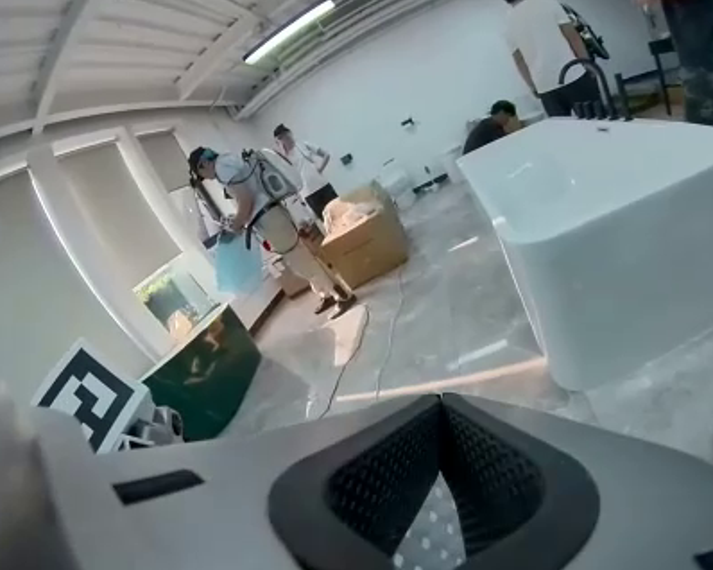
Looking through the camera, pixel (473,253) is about 65 in away.
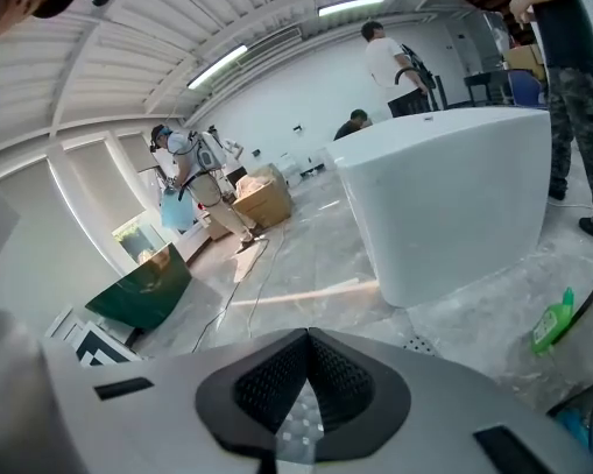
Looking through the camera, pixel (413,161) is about 13 in away.
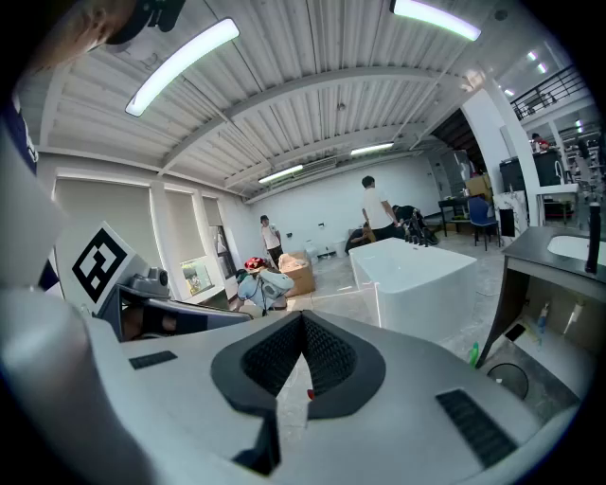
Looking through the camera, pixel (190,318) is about 4 in away.
